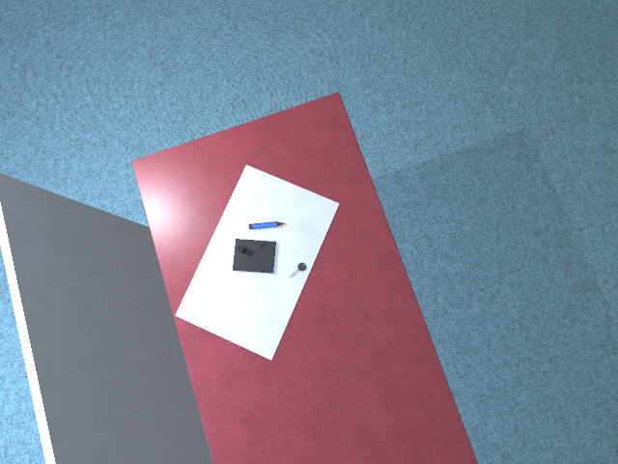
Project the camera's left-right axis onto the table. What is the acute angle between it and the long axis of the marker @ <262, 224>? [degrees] About 5 degrees
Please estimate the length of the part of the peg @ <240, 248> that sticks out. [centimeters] About 2.5 centimeters
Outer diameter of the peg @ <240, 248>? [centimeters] About 1.8 centimeters
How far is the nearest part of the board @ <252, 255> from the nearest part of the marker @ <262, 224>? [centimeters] About 2.7 centimeters
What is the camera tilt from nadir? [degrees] About 9 degrees
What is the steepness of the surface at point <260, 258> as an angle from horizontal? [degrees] About 0 degrees
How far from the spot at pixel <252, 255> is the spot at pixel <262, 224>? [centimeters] About 8.4 centimeters
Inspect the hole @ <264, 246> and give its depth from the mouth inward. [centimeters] About 0.5 centimeters
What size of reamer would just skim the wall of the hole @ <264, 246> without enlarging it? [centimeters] About 2.1 centimeters
